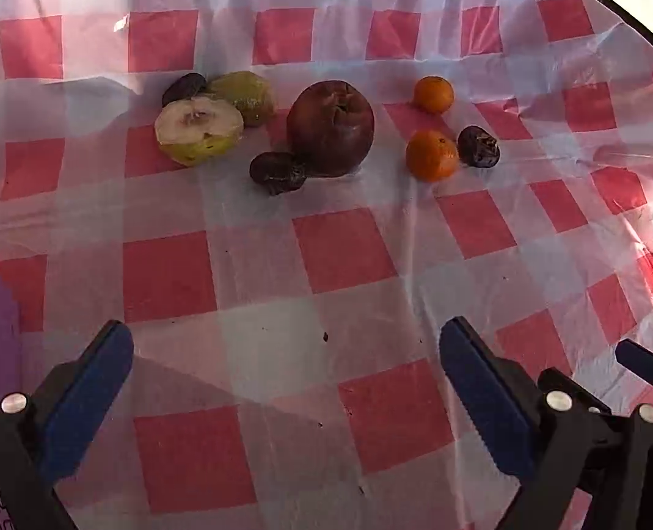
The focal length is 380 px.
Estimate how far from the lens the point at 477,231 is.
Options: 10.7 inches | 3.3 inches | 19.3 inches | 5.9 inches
10.7 inches
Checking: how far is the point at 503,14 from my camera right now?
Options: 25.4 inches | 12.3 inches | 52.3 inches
12.3 inches
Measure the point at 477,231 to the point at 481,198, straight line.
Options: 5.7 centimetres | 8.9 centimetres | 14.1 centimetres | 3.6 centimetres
3.6 centimetres
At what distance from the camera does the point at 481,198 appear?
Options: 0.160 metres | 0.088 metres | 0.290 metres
0.290 metres
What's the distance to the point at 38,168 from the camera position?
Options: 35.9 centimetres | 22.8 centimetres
22.8 centimetres
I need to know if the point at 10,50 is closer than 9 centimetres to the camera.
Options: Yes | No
No
